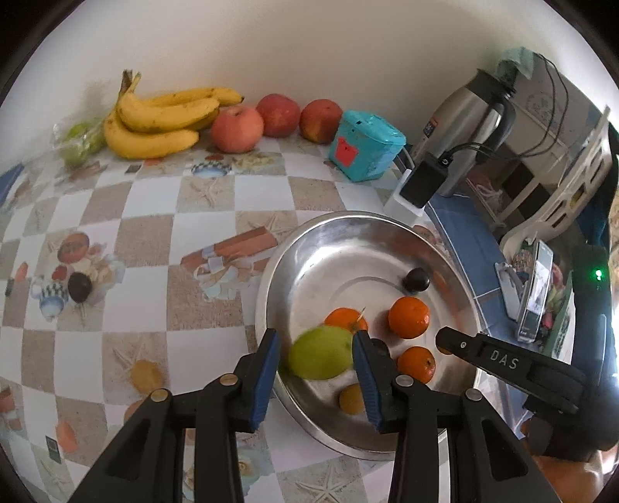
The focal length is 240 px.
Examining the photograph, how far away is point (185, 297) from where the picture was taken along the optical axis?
0.178m

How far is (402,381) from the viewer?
74mm

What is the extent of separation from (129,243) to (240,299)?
0.428 feet

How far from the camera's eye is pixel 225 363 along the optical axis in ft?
0.536

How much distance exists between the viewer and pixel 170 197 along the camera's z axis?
0.718 ft

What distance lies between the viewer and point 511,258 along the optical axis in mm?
403

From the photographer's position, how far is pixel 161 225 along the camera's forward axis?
20.0cm

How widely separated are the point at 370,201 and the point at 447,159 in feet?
0.398

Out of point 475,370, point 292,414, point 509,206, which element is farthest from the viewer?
point 509,206

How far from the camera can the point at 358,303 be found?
222 millimetres

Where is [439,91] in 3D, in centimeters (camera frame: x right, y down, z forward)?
(28.5, -40.9, 36.2)

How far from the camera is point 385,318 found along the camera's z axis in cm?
22.3

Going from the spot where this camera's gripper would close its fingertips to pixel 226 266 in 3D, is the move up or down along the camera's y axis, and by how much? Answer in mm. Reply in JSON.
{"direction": "up", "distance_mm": 40}

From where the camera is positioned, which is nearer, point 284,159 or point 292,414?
point 292,414

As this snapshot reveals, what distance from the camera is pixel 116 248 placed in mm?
174

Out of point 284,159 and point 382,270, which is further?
point 284,159

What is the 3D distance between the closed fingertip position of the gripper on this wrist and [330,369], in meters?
0.029

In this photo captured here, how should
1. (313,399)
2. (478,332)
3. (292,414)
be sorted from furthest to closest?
(478,332) → (313,399) → (292,414)

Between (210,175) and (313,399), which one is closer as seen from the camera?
(313,399)

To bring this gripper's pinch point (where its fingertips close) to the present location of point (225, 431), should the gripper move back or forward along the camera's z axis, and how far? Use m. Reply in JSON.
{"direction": "back", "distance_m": 0.077}

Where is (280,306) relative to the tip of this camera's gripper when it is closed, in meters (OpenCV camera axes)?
(-0.026, -0.008, 0.053)

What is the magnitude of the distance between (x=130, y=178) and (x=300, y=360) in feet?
0.944

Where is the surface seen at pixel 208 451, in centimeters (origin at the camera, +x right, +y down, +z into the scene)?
(-2.8, 4.7, 4.5)

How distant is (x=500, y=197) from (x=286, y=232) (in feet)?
1.928

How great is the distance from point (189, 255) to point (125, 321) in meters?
0.086

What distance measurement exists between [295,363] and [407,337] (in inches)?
4.24

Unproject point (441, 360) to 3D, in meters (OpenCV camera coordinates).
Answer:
(0.135, 0.093, 0.212)
